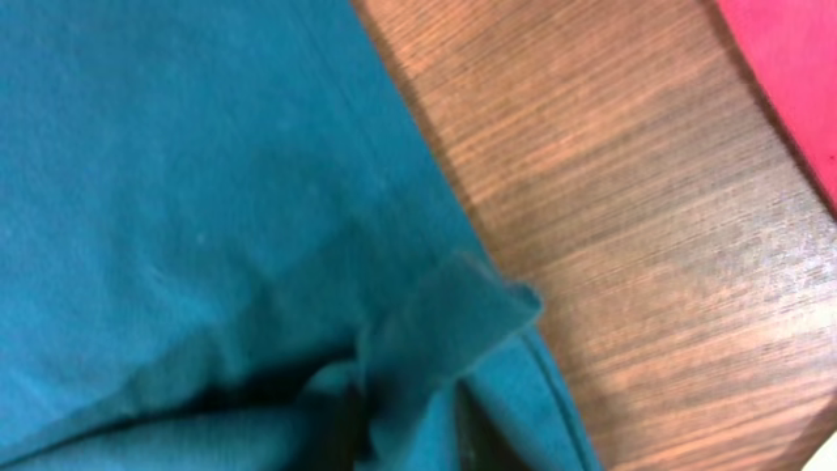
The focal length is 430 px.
Can you confirm the jaws are lined up with the blue cloth near 266,319 to within 0.04 m?
Answer: nope
If the end effector travels 0.1 m straight along where it's pointed, does it stop short of the blue cloth near 266,319?
Answer: nope
